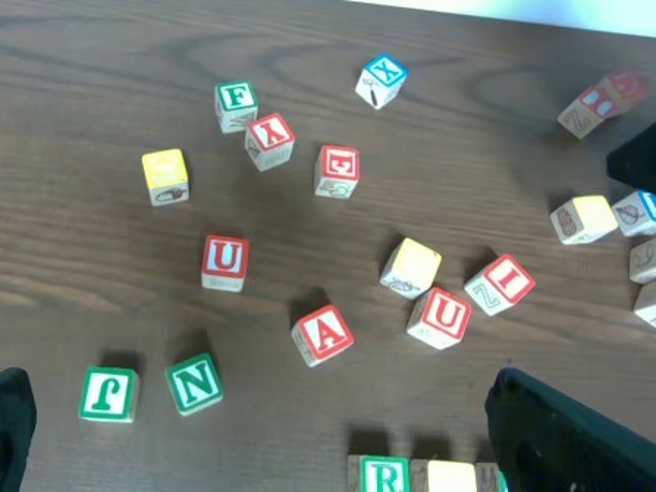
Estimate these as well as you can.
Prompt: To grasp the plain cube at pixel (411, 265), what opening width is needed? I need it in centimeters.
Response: 3.4 cm

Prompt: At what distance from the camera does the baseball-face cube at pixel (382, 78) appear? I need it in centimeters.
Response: 42.1 cm

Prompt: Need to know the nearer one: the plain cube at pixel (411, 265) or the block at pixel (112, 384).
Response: the block

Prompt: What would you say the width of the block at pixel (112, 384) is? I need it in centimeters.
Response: 3.3 cm

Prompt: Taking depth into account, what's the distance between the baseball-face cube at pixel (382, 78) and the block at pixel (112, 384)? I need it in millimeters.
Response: 330 mm

